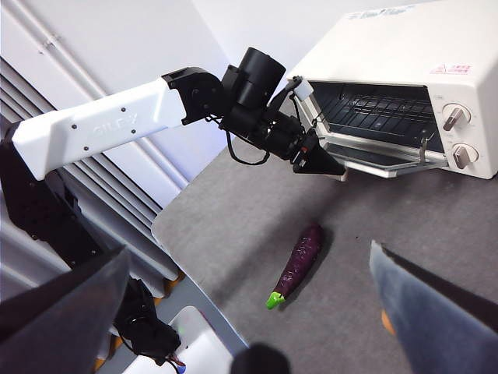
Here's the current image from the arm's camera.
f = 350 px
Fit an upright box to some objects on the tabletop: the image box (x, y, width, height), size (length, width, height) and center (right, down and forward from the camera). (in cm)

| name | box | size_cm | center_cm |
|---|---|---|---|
| purple eggplant | [266, 224, 58, 85] | [16.0, 3.2, 3.7] | [8.7, 14.2, 59.9] |

